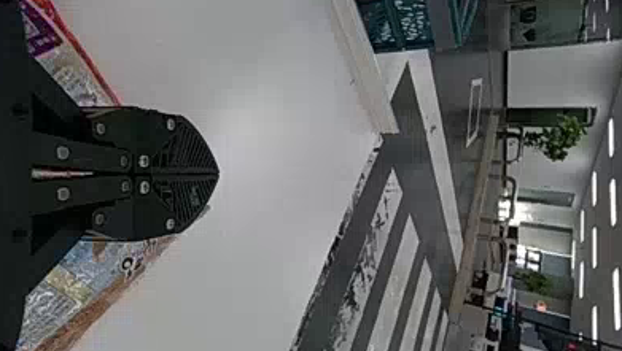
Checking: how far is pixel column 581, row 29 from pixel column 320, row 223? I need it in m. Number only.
10.026
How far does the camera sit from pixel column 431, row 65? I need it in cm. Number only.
352.4
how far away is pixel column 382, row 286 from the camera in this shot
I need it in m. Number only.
2.905
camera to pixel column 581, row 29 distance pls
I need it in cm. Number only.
763.6
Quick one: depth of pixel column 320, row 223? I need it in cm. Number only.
52.1
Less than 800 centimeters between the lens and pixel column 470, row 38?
yes
